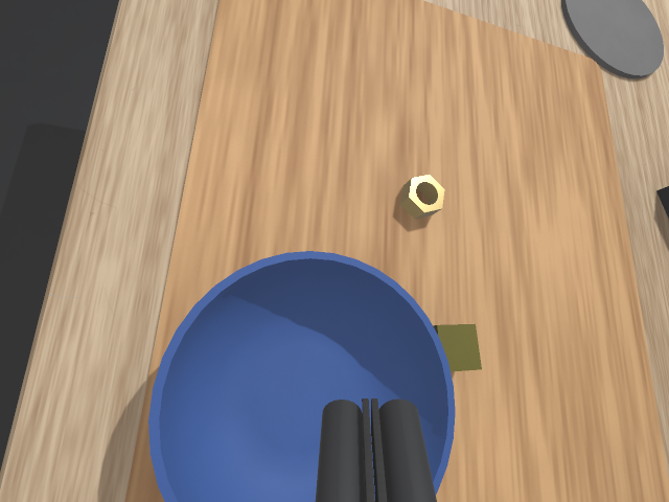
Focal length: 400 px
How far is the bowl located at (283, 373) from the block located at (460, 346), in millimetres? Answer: Roughly 78 millimetres.
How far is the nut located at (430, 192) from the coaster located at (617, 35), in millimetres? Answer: Roughly 234 millimetres.
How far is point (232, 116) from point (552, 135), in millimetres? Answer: Roughly 201 millimetres.
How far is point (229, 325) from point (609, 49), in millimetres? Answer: Roughly 337 millimetres.
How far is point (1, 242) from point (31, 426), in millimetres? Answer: Roughly 778 millimetres.
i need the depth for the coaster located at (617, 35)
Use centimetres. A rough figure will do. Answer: 30 centimetres from the camera.
